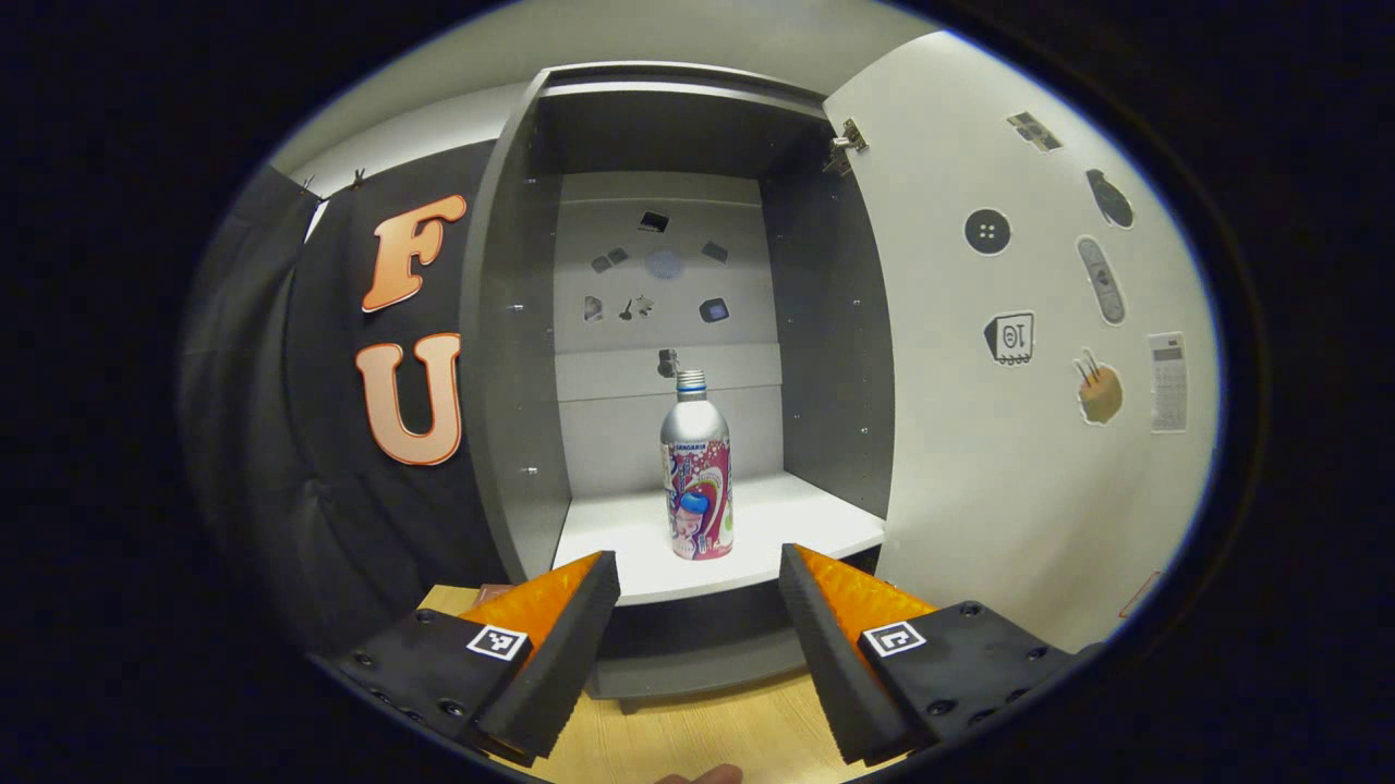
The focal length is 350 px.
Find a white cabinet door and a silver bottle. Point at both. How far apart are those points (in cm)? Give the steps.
White cabinet door: pixel (981, 436), depth: about 21.2 cm
Silver bottle: pixel (698, 479), depth: about 30.0 cm
Difference across the image: about 22.8 cm
Depth difference = 30.0 - 21.2 = 8.8 cm
Distance = sqrt(difference across the image^2 + depth difference^2) = sqrt(22.8^2 + 8.8^2) = 24.4 cm
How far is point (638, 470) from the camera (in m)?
0.553
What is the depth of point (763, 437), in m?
0.606
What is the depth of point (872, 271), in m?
0.336
